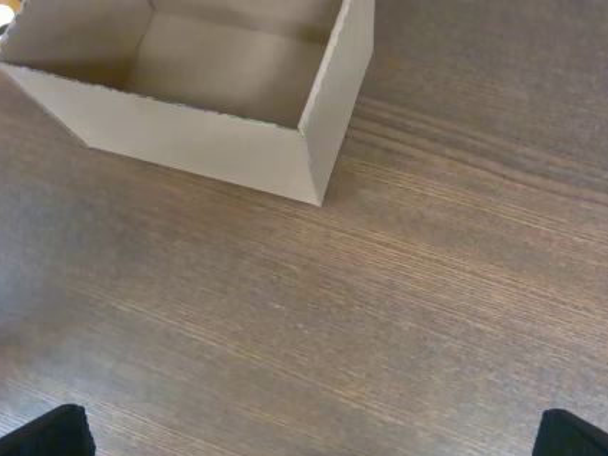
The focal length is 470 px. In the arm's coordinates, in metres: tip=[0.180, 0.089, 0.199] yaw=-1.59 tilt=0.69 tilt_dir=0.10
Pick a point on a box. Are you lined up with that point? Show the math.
Box: at (206, 87)
Spot straight below the gripper: (348, 393)
Offset right in the picture ≈ -0.109 m
Offset up in the picture ≈ 0.231 m
Picture right, in the arm's axes = (cos(yaw), sin(yaw)) = (cos(-1.59), sin(-1.59)) = (-0.019, -1.000)
Picture up, in the arm's axes = (-sin(yaw), cos(yaw)) = (1.000, -0.019)
Move = offset right * picture right + offset up * picture up = -0.109 * (-0.019, -1.000) + 0.231 * (1.000, -0.019) = (0.233, 0.105) m
New position = tip + move = (0.180, 0.089) + (0.233, 0.105) = (0.413, 0.194) m
Length of the move = sqrt(0.233^2 + 0.105^2) = 0.256 m
Lined up (within 0.02 m)? 0.256 >= 0.02, so no
